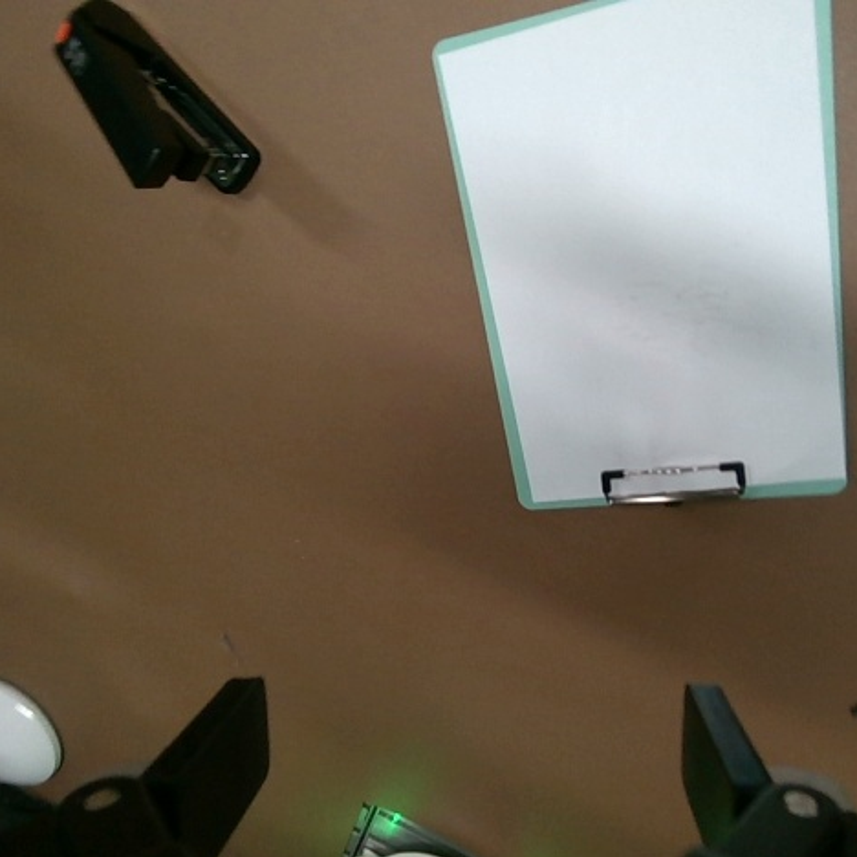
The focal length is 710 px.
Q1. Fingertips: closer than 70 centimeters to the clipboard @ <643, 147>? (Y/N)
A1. Y

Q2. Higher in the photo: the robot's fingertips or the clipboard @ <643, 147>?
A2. the clipboard @ <643, 147>

